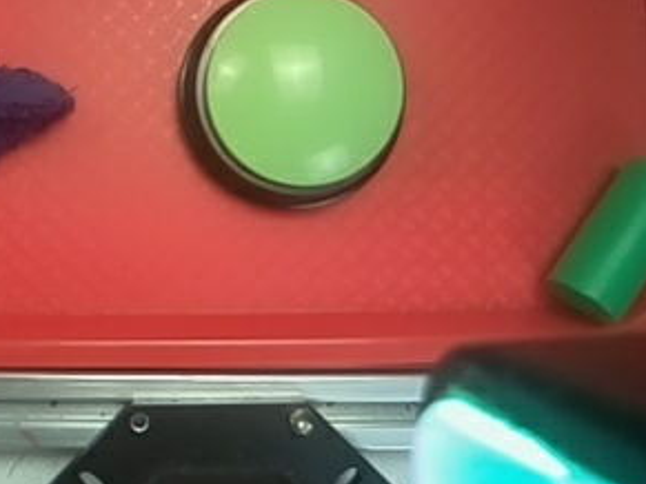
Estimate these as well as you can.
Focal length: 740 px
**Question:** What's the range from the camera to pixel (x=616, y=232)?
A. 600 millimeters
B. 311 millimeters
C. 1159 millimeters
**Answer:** B. 311 millimeters

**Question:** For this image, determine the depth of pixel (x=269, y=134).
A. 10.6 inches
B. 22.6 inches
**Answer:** A. 10.6 inches

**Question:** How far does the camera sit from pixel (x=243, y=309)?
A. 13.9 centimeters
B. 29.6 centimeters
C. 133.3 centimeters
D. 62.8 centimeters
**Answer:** B. 29.6 centimeters

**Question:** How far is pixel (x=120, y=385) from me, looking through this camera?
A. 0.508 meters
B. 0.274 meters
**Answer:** B. 0.274 meters

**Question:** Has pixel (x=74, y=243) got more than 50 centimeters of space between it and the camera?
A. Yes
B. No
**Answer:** B. No

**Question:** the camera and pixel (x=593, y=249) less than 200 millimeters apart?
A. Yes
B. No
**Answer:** B. No

